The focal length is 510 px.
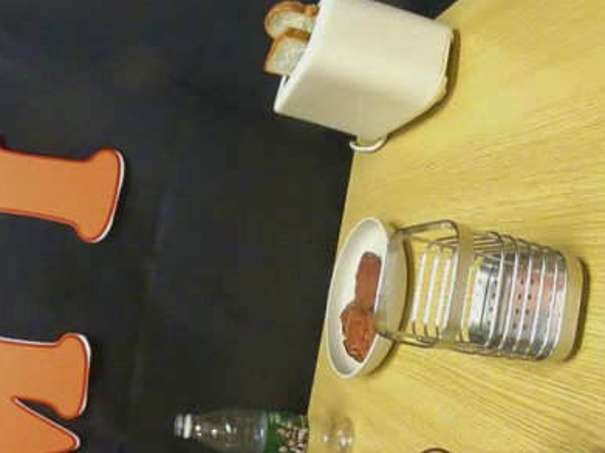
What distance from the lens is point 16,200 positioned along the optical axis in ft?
2.36

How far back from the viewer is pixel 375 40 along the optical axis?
46.3 cm

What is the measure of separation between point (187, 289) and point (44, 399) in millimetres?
318

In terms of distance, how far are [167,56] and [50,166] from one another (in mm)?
286

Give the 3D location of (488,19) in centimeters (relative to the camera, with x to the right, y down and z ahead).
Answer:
(17.7, -24.3, 43.3)

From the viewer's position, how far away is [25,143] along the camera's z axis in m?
0.73

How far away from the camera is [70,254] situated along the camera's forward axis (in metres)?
0.73

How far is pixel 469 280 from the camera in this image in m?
0.25

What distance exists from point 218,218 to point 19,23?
59.3cm

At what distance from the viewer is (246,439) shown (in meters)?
0.52

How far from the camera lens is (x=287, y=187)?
2.675 ft

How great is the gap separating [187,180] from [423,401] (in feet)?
1.77

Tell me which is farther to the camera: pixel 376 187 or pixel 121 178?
pixel 121 178

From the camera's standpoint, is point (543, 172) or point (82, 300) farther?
point (82, 300)

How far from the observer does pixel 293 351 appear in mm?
789

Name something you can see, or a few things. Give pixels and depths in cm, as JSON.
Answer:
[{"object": "chopstick holder", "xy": [491, 291], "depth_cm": 25.0}]

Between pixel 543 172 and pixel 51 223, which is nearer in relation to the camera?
pixel 543 172

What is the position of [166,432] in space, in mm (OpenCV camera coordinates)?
(-228, 372, 726)
